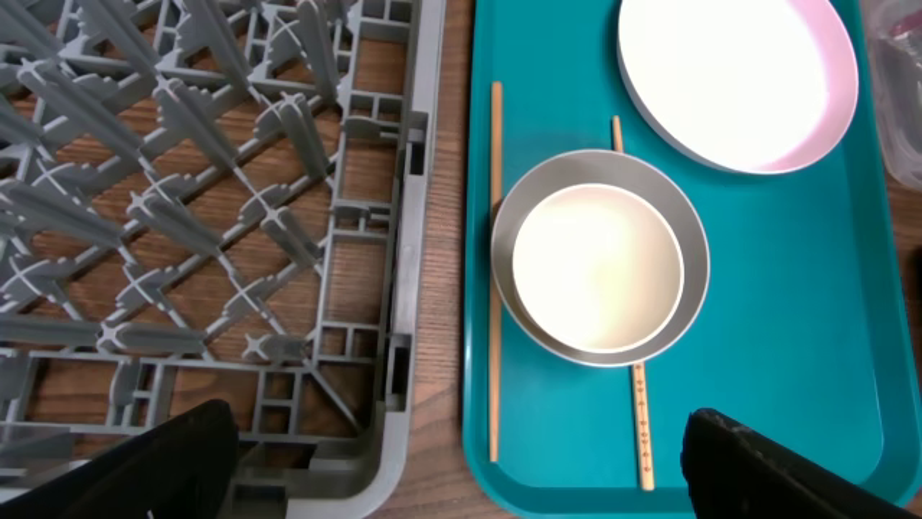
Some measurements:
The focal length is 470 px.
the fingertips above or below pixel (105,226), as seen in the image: Below
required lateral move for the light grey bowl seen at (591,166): Right
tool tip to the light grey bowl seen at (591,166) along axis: 19 cm
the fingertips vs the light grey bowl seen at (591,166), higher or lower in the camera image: Lower
